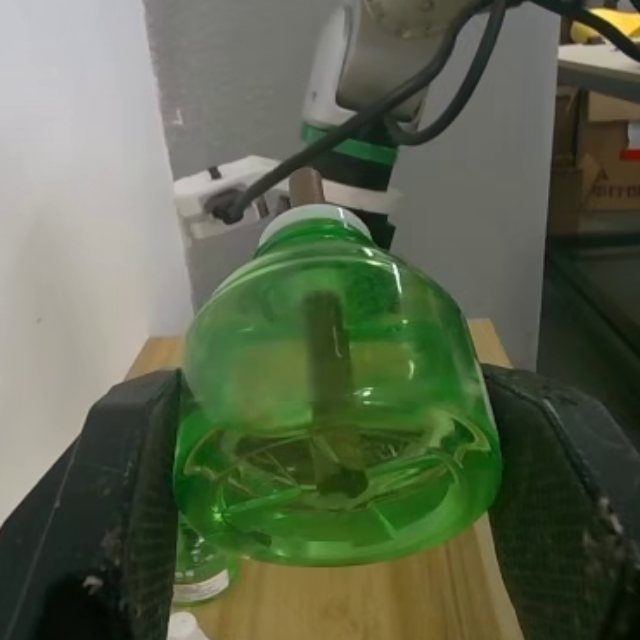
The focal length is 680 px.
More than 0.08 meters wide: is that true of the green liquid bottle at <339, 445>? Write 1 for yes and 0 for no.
0

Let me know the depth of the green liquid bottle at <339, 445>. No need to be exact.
Roughly 8 centimeters.

